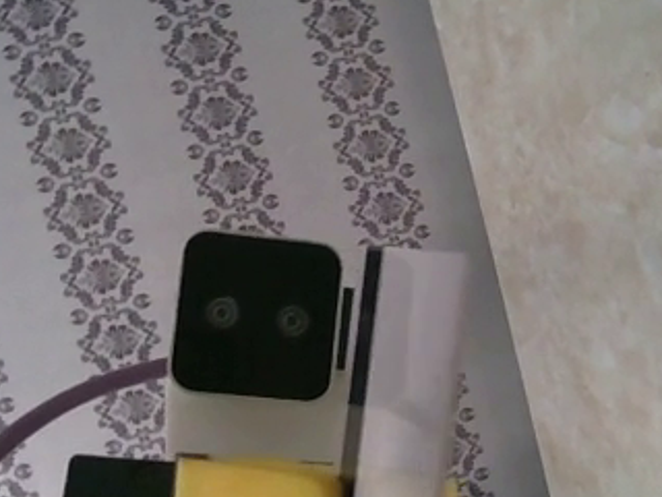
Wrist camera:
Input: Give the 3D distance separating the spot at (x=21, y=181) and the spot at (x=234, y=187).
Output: I'd say 187 mm.
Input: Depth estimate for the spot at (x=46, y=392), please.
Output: I'd say 708 mm.
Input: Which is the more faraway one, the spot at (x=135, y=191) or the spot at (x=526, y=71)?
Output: The spot at (x=135, y=191), by depth.
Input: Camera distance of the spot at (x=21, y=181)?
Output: Close to 720 mm.
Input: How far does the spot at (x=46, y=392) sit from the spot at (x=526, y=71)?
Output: Straight line: 479 mm.
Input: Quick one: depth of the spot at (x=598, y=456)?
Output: About 605 mm from the camera.
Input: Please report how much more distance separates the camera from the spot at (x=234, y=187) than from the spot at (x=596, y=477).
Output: Close to 133 mm.
